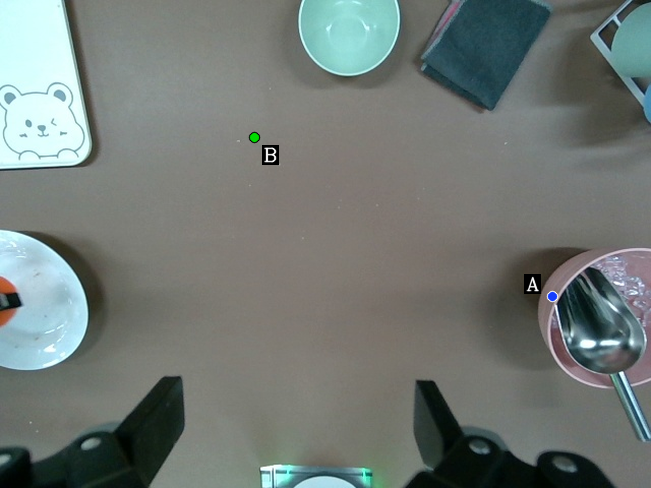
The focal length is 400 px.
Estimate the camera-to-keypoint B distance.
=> 55.2 centimeters
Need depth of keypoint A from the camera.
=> 52.3 centimeters
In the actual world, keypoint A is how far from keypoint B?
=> 46.1 centimeters
